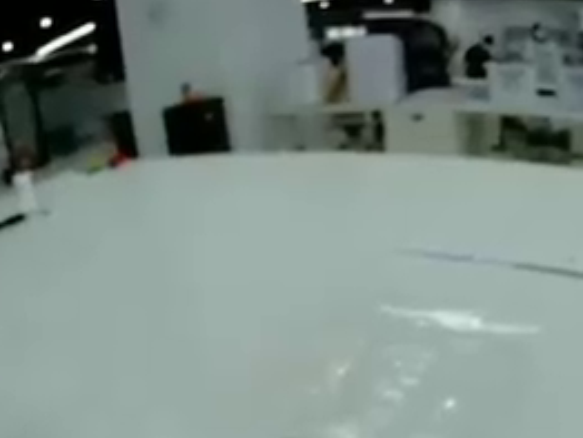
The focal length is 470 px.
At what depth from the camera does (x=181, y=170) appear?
4.648 ft

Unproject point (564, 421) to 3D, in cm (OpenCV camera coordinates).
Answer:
(20.7, 14.9, 29.0)

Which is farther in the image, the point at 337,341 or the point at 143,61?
the point at 143,61

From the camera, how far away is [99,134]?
5.225m

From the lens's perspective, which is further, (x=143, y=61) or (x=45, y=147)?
(x=45, y=147)

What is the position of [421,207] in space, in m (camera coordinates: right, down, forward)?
(0.227, -0.022, 0.803)

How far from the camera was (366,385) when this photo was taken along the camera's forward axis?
14.71 inches

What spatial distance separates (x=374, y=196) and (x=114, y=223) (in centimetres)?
53.8

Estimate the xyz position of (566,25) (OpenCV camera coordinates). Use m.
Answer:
(3.624, -2.766, 5.219)

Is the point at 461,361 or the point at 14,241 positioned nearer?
the point at 461,361

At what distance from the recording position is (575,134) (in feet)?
13.360

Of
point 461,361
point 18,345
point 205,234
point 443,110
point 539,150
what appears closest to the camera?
point 461,361

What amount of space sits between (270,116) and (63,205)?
82.45 inches

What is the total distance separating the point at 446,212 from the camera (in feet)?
2.518

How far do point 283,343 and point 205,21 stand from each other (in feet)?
9.039

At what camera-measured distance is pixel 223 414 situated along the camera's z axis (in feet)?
1.177

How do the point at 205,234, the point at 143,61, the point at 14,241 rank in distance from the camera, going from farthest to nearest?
the point at 143,61 > the point at 14,241 > the point at 205,234

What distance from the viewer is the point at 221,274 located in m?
0.632

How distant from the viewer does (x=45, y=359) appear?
46.8 cm

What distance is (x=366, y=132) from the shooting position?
4.380 metres

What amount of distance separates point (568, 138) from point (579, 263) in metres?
4.419

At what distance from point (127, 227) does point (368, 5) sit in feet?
19.283

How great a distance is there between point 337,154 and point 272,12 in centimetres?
222.9
